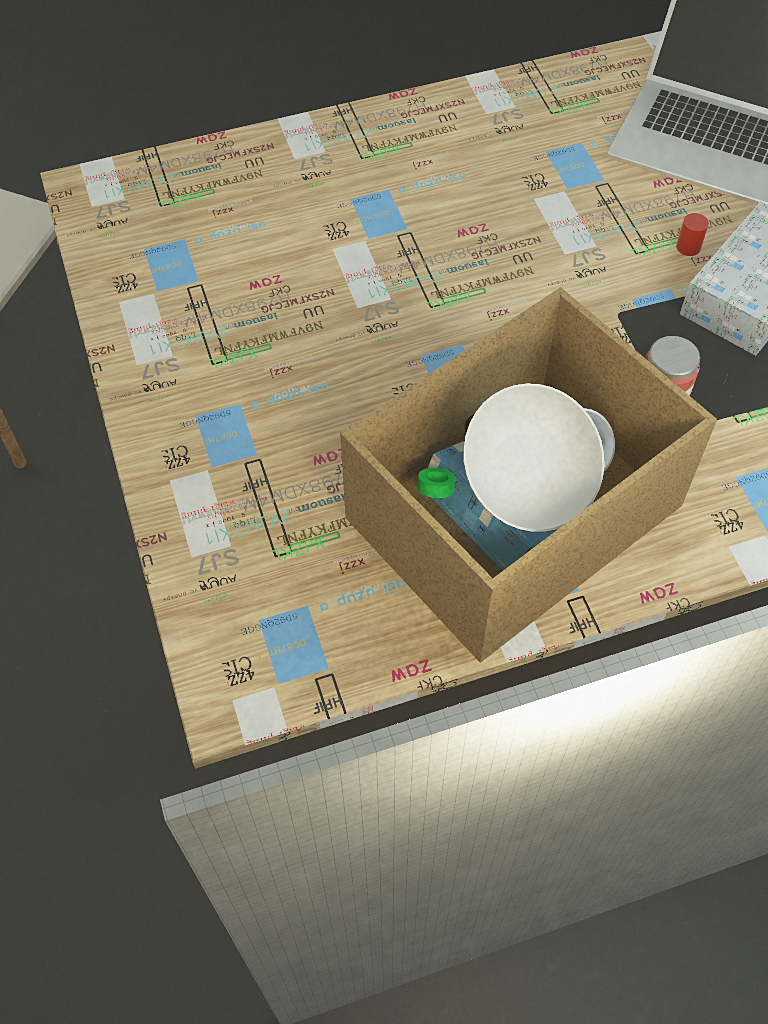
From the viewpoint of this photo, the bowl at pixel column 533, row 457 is 1.6 m away.
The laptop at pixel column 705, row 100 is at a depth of 2.2 m.
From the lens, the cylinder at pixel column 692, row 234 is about 2.0 m away.
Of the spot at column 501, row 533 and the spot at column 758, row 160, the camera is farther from the spot at column 758, row 160.
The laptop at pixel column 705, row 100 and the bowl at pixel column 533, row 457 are 1.0 m apart.
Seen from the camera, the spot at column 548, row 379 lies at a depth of 1.8 m.
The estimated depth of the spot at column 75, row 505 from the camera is 2.7 m.
